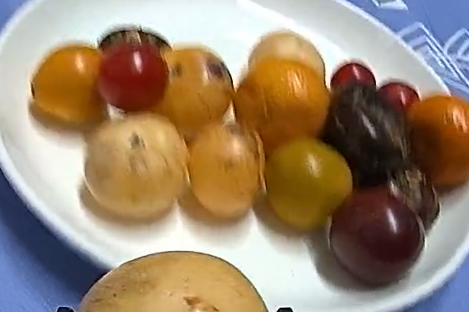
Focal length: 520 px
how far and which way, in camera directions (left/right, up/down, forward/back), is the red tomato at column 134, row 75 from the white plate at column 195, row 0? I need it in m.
0.030 metres left; 0.077 metres down; 0.114 metres back
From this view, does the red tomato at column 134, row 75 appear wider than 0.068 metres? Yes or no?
no
